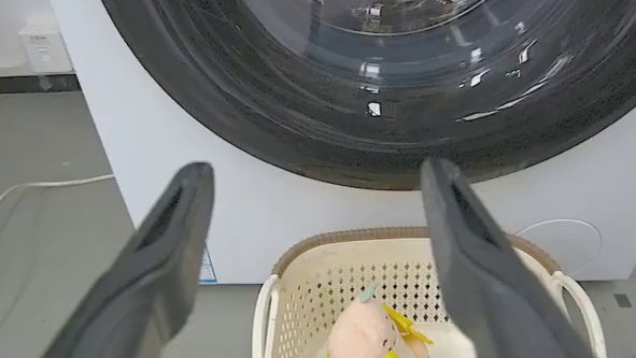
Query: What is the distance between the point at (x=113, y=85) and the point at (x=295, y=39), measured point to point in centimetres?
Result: 17.9 centimeters
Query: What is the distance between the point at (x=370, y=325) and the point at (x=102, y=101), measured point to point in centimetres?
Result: 33.4 centimeters
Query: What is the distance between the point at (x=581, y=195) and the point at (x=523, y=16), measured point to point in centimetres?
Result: 22.0 centimeters
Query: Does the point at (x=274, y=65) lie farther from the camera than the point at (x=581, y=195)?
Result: no
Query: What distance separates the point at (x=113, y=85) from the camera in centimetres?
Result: 49.7 centimeters
